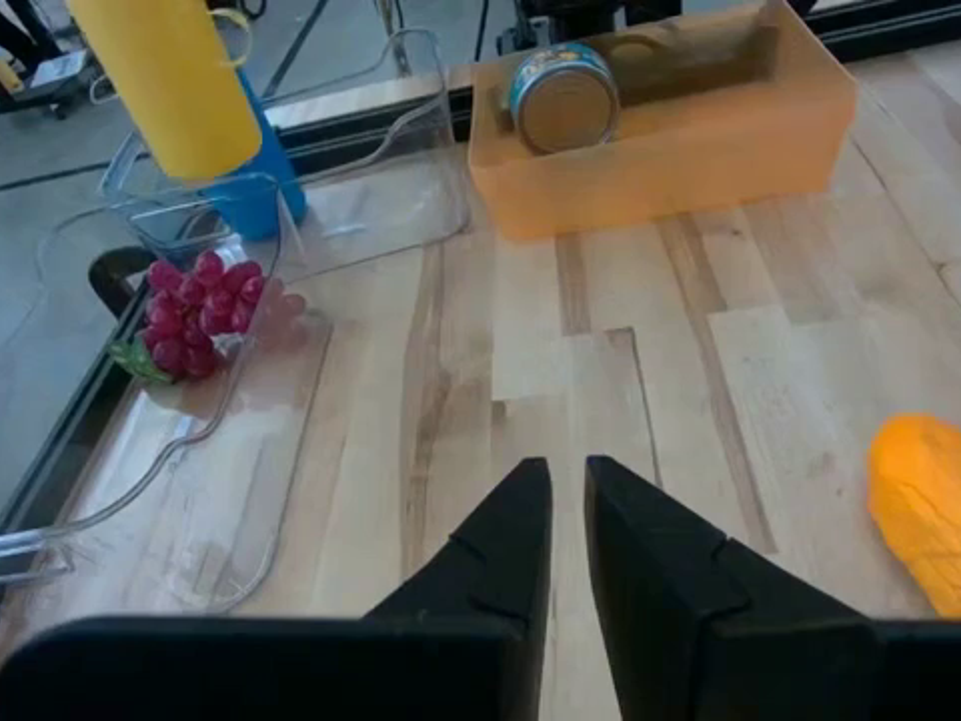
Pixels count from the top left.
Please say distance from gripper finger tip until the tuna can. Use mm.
443 millimetres
